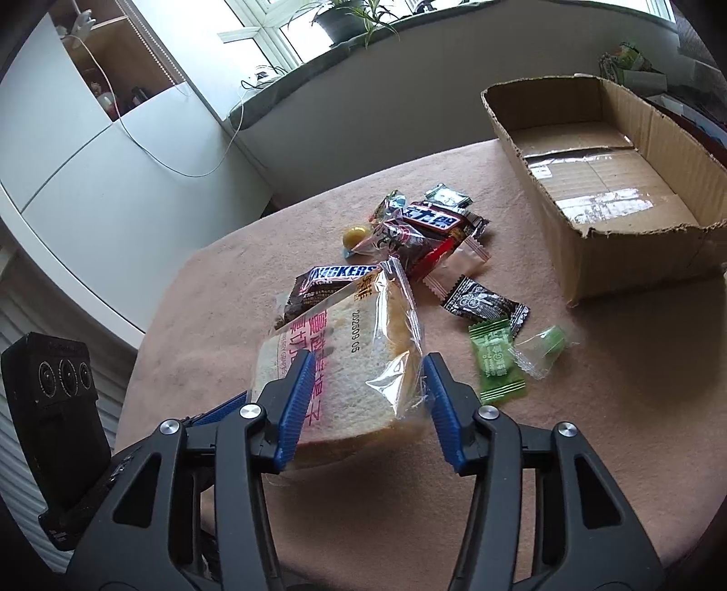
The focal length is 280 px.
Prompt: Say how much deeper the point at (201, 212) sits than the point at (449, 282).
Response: 17 inches

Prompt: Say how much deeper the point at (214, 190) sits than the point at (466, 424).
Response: 23 inches

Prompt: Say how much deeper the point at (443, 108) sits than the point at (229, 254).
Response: 7 inches

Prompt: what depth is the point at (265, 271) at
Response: 12 inches

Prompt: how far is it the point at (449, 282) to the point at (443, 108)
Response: 25 inches

